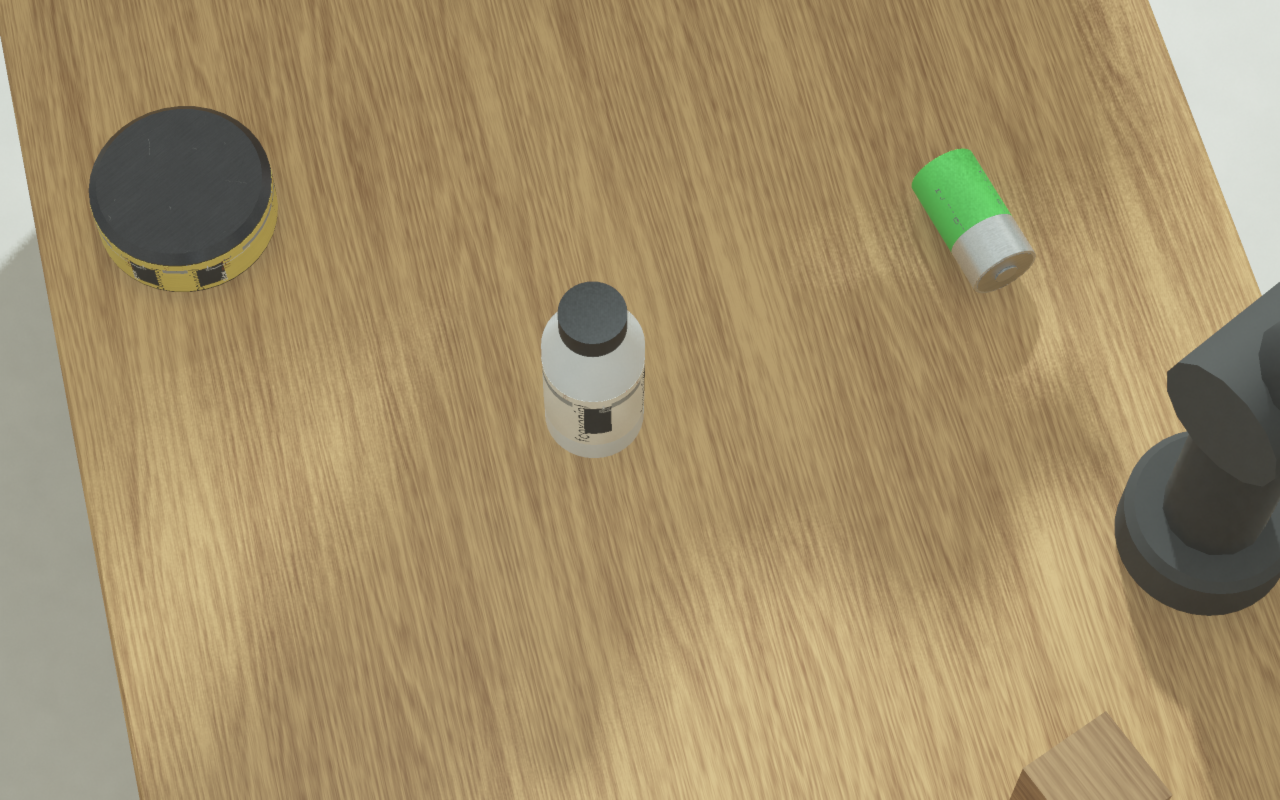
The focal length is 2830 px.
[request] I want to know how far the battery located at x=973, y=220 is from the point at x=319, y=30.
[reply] 0.34 m
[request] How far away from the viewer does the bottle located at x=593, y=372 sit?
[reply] 1.22 m
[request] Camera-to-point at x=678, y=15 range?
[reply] 1.40 m
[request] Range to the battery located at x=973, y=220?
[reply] 1.31 m
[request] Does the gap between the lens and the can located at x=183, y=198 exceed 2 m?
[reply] No
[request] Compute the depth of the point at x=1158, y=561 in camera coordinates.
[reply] 1.24 m
